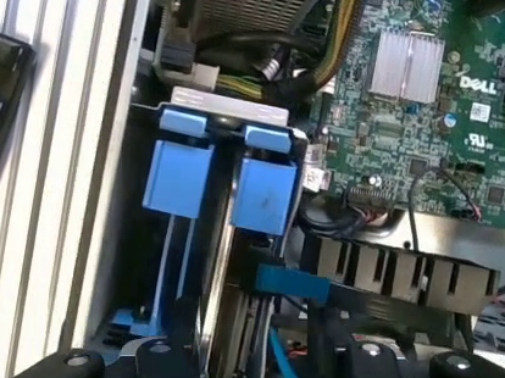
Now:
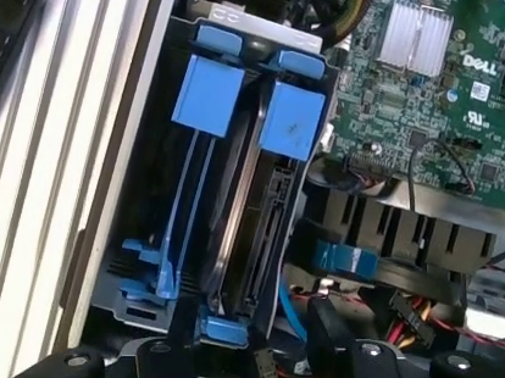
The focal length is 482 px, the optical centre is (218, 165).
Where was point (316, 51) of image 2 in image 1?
[282, 123]
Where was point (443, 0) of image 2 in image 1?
[433, 23]
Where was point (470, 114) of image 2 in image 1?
[471, 136]
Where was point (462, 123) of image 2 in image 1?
[464, 147]
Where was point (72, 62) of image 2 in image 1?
[66, 120]
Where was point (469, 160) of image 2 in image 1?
[474, 184]
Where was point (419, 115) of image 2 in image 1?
[417, 142]
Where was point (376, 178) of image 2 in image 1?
[377, 211]
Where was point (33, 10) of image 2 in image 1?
[23, 74]
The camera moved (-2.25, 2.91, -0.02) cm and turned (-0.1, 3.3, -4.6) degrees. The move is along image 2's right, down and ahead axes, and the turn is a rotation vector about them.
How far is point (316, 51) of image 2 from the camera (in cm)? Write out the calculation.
In image 1: (282, 123)
Lens distortion: small
With the camera's turn undone = (282, 123) rotated by (0.1, -3.3, 4.6) degrees = (257, 127)
Disparity in y = 127 - 51 = 76 px
Pixels from centre = 127 - 165 = -38 px
Depth = (focal length * move down - pixels from centre * move ahead) / disparity = (482 * 2.91 - (-38) * (-0.02)) / 76 = (1402.62 - 0.76) / 76 = 1401.86 / 76 = 18.4 cm
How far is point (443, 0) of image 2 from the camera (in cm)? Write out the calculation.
In image 1: (433, 23)
Lens distortion: small
With the camera's turn undone = (433, 23) rotated by (0.1, -3.3, 4.6) degrees = (411, 42)
Disparity in y = 42 - 0 = 42 px
Pixels from centre = 42 - 165 = -123 px
Depth = (focal length * move down - pixels from centre * move ahead) / disparity = (482 * 2.91 - (-123) * (-0.02)) / 42 = (1402.62 - 2.46) / 42 = 1400.16 / 42 = 33.3 cm
